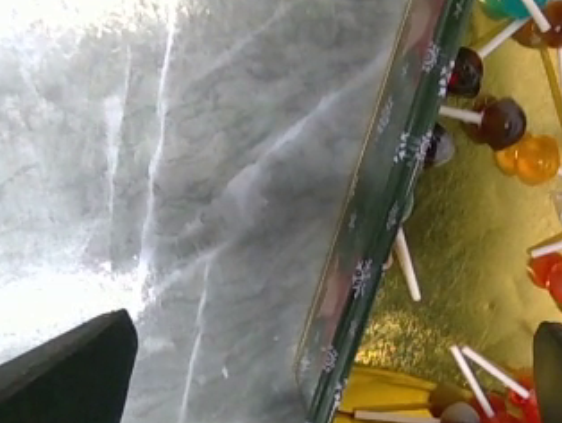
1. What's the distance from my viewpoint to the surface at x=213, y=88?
21.0 centimetres.
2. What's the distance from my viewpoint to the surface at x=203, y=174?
21.6 centimetres.
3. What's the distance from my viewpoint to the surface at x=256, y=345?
22.9 centimetres.
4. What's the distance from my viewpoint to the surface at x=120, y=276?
22.1 centimetres.
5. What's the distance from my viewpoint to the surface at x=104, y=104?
20.9 centimetres.
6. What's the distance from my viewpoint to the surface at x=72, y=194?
21.4 centimetres.
